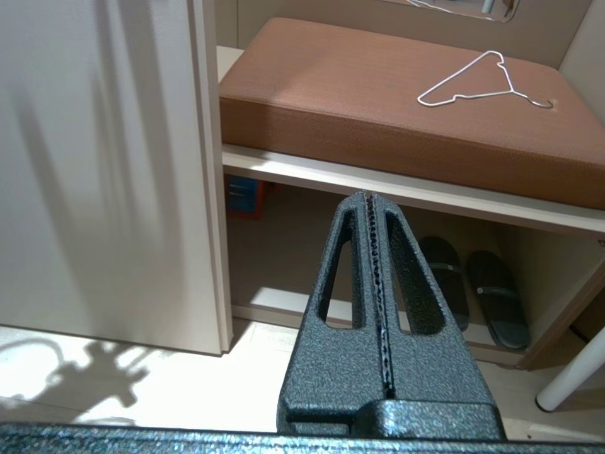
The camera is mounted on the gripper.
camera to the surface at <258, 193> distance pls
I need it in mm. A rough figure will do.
1058
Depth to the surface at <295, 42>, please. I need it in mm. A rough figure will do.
829
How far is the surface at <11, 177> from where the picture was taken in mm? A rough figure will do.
612
